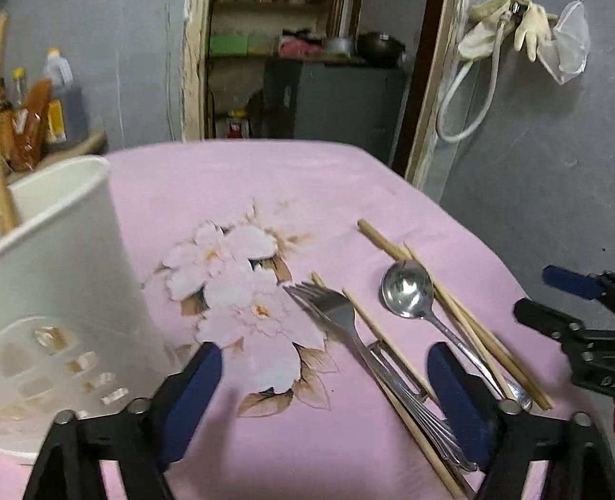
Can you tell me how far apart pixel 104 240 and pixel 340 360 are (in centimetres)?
15.1

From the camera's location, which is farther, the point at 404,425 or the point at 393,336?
the point at 393,336

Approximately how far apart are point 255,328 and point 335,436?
0.085 meters

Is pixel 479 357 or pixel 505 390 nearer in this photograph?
pixel 505 390

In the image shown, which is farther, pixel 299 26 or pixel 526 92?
pixel 299 26

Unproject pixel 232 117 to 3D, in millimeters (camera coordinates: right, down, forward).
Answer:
(-471, -820, 1648)

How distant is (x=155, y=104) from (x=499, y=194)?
0.975 metres

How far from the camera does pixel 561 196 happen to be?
0.526m

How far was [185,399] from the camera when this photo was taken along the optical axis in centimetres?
7.5

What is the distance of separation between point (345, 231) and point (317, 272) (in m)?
0.067

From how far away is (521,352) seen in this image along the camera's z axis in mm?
177

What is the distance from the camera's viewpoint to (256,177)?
13.94 inches

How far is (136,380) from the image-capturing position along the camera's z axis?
0.331ft

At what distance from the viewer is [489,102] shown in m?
0.657

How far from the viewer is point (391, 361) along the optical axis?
0.582 ft

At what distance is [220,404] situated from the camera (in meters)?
0.140

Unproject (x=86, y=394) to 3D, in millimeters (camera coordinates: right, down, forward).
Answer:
(-90, 55, 81)

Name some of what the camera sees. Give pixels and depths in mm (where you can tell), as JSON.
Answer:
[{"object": "pink tablecloth", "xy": [272, 184], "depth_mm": 347}, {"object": "fork", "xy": [344, 327], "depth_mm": 180}, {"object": "white utensil holder", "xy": [34, 288]}]
